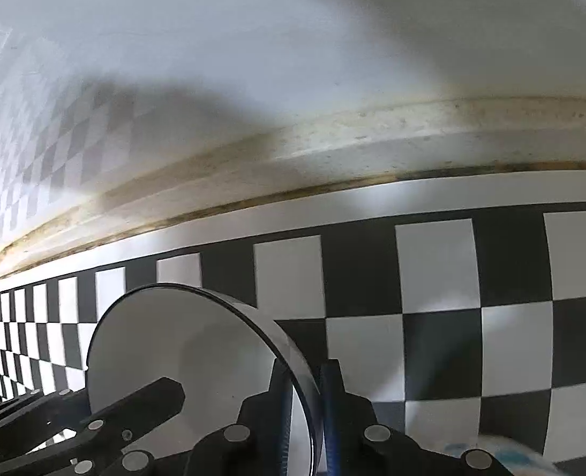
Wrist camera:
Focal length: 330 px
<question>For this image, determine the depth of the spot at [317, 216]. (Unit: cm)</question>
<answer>I'd say 18.1 centimetres.</answer>
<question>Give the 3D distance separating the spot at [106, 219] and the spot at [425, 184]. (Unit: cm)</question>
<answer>~20.7 centimetres</answer>
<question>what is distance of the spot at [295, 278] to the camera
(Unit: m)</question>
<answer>0.181 metres from the camera.</answer>
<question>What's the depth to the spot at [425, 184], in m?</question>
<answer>0.161 metres.</answer>
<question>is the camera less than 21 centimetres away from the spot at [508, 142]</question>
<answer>Yes.</answer>
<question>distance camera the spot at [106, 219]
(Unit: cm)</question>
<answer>It's 20.6 centimetres away.</answer>
